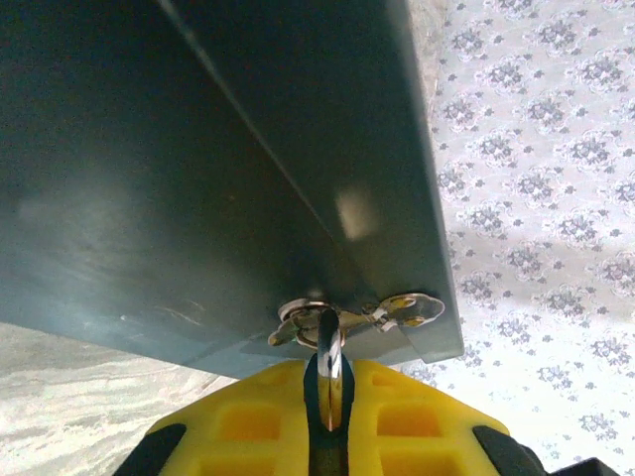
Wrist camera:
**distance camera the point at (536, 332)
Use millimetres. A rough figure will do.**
About 611 mm.

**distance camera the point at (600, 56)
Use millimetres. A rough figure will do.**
About 566 mm.

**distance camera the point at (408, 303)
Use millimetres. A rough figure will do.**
About 83 mm.

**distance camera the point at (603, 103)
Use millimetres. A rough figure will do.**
About 567 mm.

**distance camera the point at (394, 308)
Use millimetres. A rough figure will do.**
About 83 mm.

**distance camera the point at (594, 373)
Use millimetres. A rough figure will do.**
About 579 mm.

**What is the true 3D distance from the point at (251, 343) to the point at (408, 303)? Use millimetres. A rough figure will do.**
About 46 mm.

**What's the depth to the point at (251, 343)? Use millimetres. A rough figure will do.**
About 105 mm.

